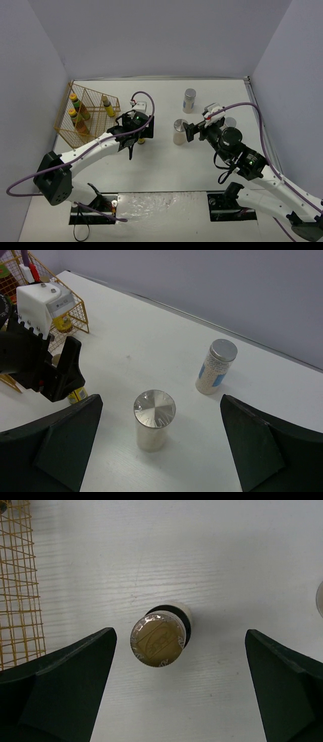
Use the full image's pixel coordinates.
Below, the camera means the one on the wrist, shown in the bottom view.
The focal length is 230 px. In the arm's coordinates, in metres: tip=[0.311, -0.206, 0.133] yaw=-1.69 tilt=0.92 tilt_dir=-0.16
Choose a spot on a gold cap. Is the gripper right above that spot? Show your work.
Gold cap: pixel (157, 640)
Going straight down, the gripper lands at: (180, 633)
Gap right in the picture ~ -0.011 m
Gap up in the picture ~ 0.000 m
Picture right, in the arm's axes = (cos(yaw), sin(yaw)) = (cos(-1.69), sin(-1.69)) = (-0.119, -0.993)
Picture up, in the arm's axes = (-sin(yaw), cos(yaw)) = (0.993, -0.119)
Move = gap right * picture right + gap up * picture up = -0.011 * (-0.119, -0.993) + 0.000 * (0.993, -0.119) = (0.001, 0.011) m
New position = tip + move = (0.311, -0.206) + (0.001, 0.011) = (0.312, -0.195) m
Length of the move = sqrt(0.001**2 + 0.011**2) = 0.011 m
Lined up (within 0.02 m)? 0.011 < 0.02, so yes
